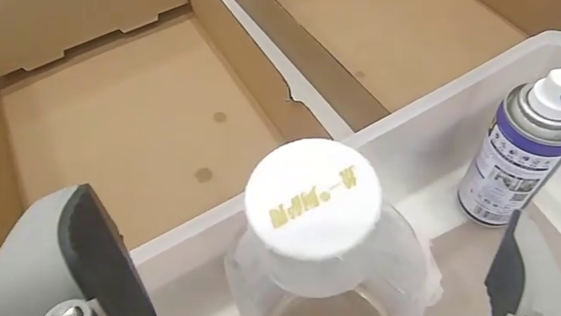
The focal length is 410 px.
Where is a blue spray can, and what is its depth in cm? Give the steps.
Pixel: (526, 145)
Edge pixels: (494, 118), (554, 170)
Apparent span = √((554 − 494)² + (170 − 118)²) = 79 px
Physical span ≈ 4.1 cm
Distance = focal length × physical span ÷ apparent span = 410 × 4.1 ÷ 79 = 21.3 cm
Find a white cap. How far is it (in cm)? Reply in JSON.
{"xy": [313, 209], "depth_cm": 8.1}
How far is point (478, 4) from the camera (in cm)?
39.5
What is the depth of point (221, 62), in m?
0.371
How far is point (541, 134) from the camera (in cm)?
19.7
